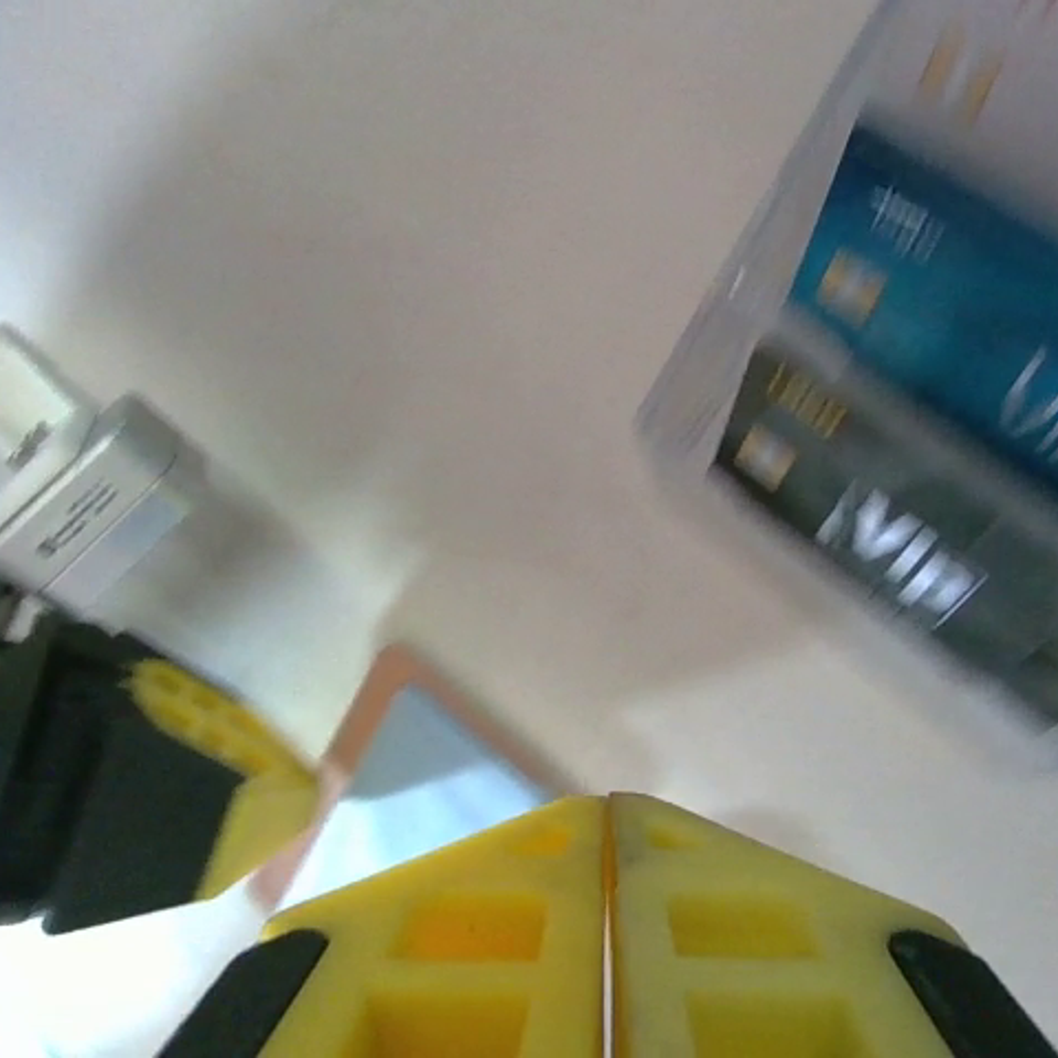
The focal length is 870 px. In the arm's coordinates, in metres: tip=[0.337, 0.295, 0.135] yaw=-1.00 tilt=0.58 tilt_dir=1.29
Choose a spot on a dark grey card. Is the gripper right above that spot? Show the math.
Dark grey card: pixel (911, 554)
Going straight down, the gripper lands at: (807, 654)
Gap right in the image ≈ 0.024 m
Gap up in the image ≈ 0.027 m
Image right, in the arm's axes = (cos(yaw), sin(yaw)) = (cos(-1.00), sin(-1.00)) = (0.540, -0.841)
Image up, in the arm's axes = (-sin(yaw), cos(yaw)) = (0.841, 0.540)
Move = gap right * image right + gap up * image up = 0.024 * (0.540, -0.841) + 0.027 * (0.841, 0.540) = (0.036, -0.006) m
Target = tip + move = (0.337, 0.295) + (0.036, -0.006) = (0.373, 0.289) m
Distance to move = sqrt(0.036^2 + (-0.006)^2) = 0.036 m
Lined up (within 0.02 m)? 0.036 >= 0.02, so no
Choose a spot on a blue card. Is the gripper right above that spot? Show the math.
Blue card: pixel (1043, 378)
Going straight down, the gripper lands at: (807, 654)
Gap right in the image ≈ 0.045 m
Gap up in the image ≈ 0.058 m
Image right, in the arm's axes = (cos(yaw), sin(yaw)) = (cos(-1.00), sin(-1.00)) = (0.540, -0.841)
Image up, in the arm's axes = (-sin(yaw), cos(yaw)) = (0.841, 0.540)
Move = gap right * image right + gap up * image up = 0.045 * (0.540, -0.841) + 0.058 * (0.841, 0.540) = (0.073, -0.007) m
Target = tip + move = (0.337, 0.295) + (0.073, -0.007) = (0.410, 0.288) m
Distance to move = sqrt(0.073^2 + (-0.007)^2) = 0.073 m
Lined up (within 0.02 m)? 0.073 >= 0.02, so no
